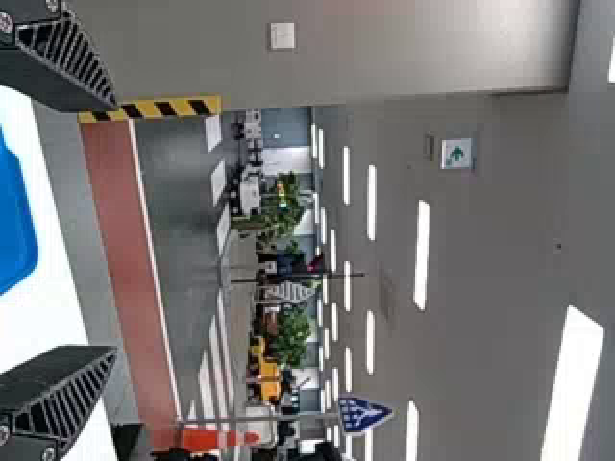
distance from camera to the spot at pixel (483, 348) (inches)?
142.0 inches.

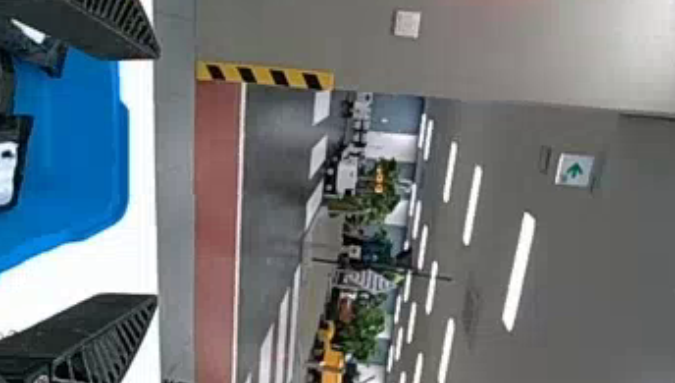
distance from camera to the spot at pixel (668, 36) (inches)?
81.7 inches.

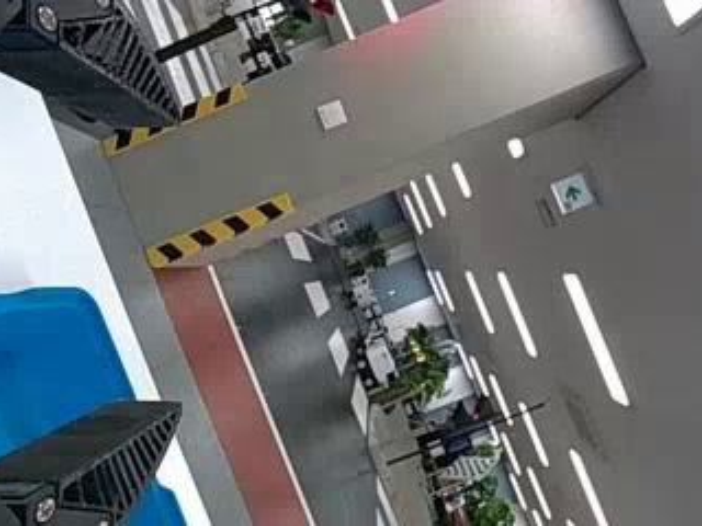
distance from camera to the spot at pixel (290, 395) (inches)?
161.8 inches.

